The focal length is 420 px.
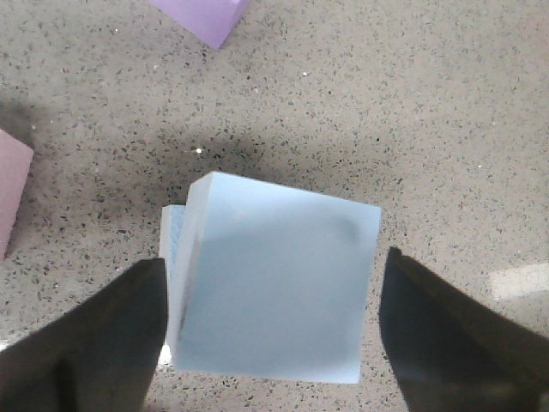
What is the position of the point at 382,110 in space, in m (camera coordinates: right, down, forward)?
(0.073, -0.052, 0.289)

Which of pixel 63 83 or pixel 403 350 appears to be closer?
pixel 403 350

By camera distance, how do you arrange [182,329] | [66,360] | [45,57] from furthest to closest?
[45,57] → [182,329] → [66,360]

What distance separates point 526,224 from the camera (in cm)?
31.9

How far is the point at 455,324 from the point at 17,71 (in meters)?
0.238

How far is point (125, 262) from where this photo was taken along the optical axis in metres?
0.232

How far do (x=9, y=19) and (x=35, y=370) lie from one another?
224mm

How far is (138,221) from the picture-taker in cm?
23.6

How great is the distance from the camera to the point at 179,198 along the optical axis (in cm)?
24.3

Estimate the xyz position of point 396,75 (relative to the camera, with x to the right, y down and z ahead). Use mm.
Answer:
(85, -78, 294)

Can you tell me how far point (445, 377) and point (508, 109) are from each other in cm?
29.7

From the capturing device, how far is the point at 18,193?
8.36 inches

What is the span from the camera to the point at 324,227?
0.457ft

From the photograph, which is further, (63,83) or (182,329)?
(63,83)

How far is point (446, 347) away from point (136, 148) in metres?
0.199

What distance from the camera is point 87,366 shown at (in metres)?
0.073

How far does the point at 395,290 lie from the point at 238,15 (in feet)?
0.604

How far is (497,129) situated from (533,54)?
73 millimetres

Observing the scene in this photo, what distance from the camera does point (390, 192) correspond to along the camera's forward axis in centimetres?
28.6

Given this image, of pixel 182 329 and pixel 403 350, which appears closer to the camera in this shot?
pixel 403 350

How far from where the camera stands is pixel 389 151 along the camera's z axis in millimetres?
288

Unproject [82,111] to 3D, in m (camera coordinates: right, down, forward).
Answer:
(-0.105, -0.041, 0.231)

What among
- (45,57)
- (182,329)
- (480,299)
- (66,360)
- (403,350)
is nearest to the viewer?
(66,360)
